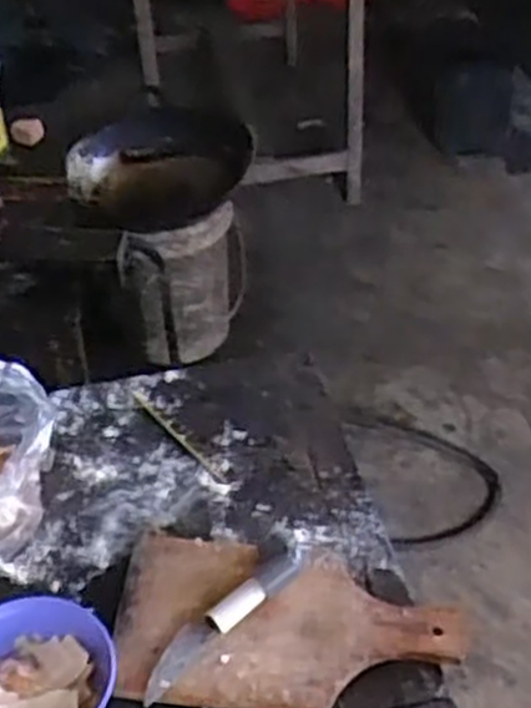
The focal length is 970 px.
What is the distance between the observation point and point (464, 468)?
6.386 feet

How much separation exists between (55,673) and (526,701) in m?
1.016

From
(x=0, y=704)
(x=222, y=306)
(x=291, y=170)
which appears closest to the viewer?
(x=0, y=704)

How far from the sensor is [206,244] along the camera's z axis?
209.3cm

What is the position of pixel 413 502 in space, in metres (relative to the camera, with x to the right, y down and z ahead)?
(0.280, 0.286, 1.879)

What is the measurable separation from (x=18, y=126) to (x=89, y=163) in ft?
0.572

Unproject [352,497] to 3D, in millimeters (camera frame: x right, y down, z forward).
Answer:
(84, 142, 963)

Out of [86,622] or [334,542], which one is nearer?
[86,622]

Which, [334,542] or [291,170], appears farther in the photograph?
[291,170]

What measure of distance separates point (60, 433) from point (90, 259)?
702mm

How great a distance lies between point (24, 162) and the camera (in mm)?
2049

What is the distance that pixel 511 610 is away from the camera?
5.609 ft

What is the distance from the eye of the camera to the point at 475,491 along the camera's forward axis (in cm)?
191.3

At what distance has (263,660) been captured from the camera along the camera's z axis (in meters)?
0.807

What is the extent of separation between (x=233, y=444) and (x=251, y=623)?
0.779 ft

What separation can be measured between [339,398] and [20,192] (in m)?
0.834

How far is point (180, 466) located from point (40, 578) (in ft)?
0.611

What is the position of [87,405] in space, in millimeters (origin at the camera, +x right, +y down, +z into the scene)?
(-198, 58, 1070)

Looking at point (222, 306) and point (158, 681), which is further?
point (222, 306)

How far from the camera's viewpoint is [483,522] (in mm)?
1852

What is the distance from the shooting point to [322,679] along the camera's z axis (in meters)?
0.790

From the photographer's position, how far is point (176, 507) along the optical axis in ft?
3.151

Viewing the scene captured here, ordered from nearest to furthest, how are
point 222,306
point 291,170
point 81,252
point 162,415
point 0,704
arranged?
point 0,704 → point 162,415 → point 81,252 → point 222,306 → point 291,170
